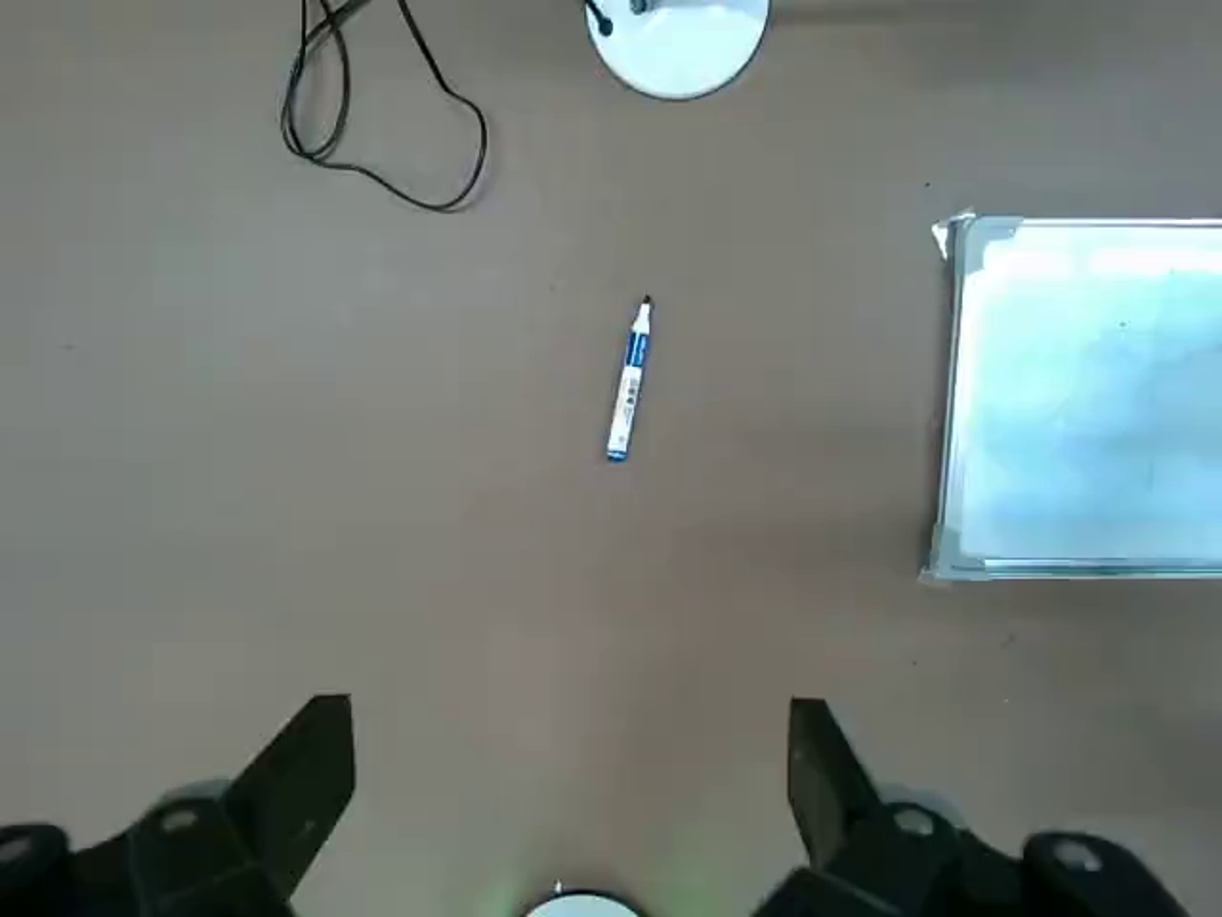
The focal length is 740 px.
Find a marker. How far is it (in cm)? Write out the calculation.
Location: (638, 339)
Edges: (615, 461), (646, 296)
Apparent size = √((646 − 615)² + (461 − 296)²) = 168 px
Physical size ≈ 13.6 cm
Depth = focal length × physical size ÷ apparent size = 740 × 13.6 ÷ 168 = 59.9 cm
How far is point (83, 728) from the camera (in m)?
0.677
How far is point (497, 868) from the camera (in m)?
0.693
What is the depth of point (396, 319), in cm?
61.0
